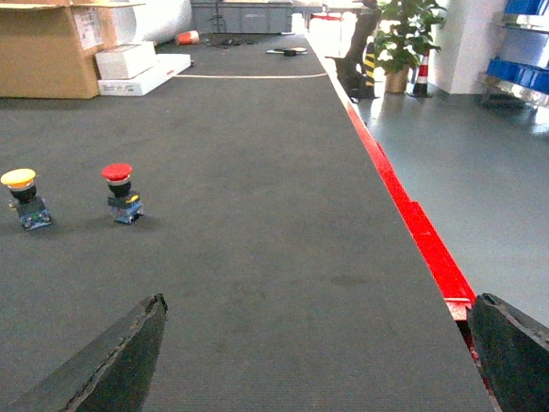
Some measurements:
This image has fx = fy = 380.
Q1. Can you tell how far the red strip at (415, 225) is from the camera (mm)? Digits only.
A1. 547

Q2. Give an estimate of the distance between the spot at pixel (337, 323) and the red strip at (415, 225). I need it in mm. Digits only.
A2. 240

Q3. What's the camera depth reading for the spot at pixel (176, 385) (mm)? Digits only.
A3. 317

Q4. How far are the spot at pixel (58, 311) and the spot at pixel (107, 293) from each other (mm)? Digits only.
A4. 49

